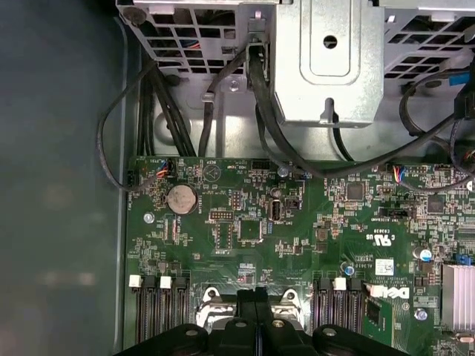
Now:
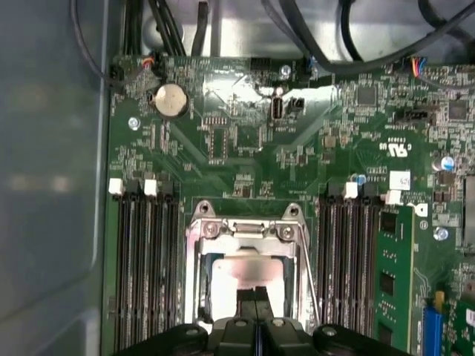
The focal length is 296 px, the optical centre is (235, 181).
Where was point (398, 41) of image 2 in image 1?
[384, 136]
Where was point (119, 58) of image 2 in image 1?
[135, 158]
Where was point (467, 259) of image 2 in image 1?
[445, 336]
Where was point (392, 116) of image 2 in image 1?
[377, 209]
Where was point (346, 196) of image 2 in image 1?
[336, 289]
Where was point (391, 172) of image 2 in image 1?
[377, 260]
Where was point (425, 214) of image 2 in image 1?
[407, 297]
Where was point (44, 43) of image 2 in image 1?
[77, 184]
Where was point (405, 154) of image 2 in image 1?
[389, 244]
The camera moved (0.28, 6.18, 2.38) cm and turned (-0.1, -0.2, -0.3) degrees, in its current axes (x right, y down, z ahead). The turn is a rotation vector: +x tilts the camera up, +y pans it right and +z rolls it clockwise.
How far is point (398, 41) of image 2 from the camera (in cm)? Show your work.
In image 1: (384, 136)
Lens distortion: small
Without the rotation = (384, 136) rotated by (0.1, 0.2, 0.3) degrees = (386, 136)
Parallax in y = 136 - 41 = 95 px
Pixels from centre = 136 - 181 = -45 px
Depth = (focal length * move down - pixels from centre * move ahead) / parallax = (296 * 6.18 - (-45) * 2.38) / 95 = (1829.28 - (-107.1)) / 95 = 1936.38 / 95 = 20.4 cm
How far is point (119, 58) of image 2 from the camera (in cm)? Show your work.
In image 1: (135, 158)
Lens distortion: small
Without the rotation = (135, 158) rotated by (0.1, 0.2, 0.3) degrees = (136, 157)
Parallax in y = 157 - 58 = 99 px
Pixels from centre = 157 - 181 = -24 px
Depth = (focal length * move down - pixels from centre * move ahead) / parallax = (296 * 6.18 - (-24) * 2.38) / 99 = (1829.28 - (-57.12)) / 99 = 1886.4 / 99 = 19.1 cm
